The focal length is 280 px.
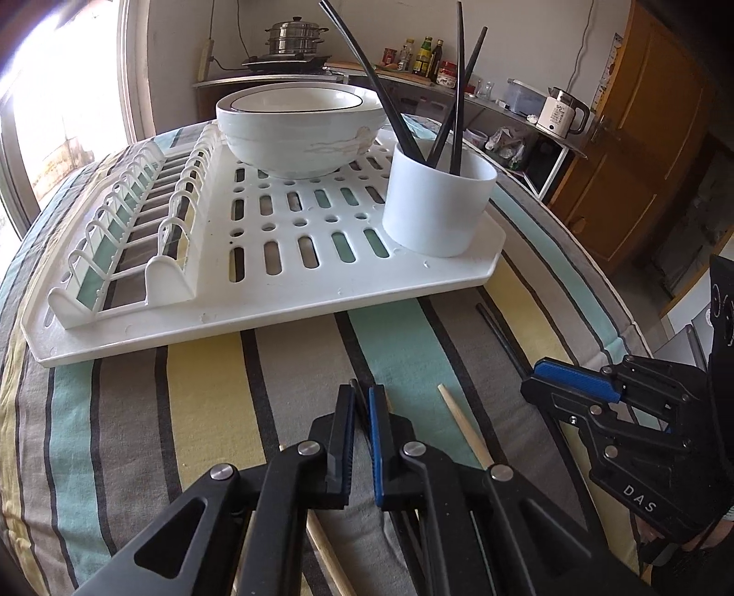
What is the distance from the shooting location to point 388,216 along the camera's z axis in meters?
0.183

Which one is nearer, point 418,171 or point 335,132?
point 418,171

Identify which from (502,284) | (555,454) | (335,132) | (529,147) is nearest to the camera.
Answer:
(555,454)

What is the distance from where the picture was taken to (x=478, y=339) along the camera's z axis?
16.3 centimetres

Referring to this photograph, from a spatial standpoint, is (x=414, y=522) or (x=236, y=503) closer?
(x=236, y=503)

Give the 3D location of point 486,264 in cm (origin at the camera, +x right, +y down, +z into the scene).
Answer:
(8.4, -3.9, 17.8)

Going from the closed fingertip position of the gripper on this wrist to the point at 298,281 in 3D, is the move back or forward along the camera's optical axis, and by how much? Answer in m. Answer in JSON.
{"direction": "forward", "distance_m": 0.024}

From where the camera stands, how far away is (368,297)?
146mm

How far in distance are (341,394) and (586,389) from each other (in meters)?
0.138

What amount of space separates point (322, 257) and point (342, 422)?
0.351 ft

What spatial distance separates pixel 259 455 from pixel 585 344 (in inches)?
9.55

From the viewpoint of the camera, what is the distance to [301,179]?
0.742ft

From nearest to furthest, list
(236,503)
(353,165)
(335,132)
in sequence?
(236,503)
(335,132)
(353,165)

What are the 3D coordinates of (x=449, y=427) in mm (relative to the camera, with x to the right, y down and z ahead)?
(43, 53, 129)

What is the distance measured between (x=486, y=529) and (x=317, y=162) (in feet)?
0.788

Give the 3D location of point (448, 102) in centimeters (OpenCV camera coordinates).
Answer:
(43.1, -111.3, 106.7)

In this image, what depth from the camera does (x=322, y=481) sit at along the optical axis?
71mm

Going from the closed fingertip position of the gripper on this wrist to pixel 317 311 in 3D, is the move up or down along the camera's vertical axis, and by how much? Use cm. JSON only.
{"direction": "up", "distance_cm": 3.9}

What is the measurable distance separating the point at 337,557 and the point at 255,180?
0.910ft

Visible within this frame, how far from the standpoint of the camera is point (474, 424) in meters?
0.131

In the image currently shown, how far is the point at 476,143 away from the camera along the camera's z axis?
46.70 inches

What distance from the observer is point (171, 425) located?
106mm

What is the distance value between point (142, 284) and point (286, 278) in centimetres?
9.9

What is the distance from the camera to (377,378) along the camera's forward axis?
0.455 feet

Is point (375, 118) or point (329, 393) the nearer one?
point (329, 393)

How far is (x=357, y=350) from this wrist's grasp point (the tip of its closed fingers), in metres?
0.025

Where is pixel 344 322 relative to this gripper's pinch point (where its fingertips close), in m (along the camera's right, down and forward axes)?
(-0.010, -0.034, 0.024)
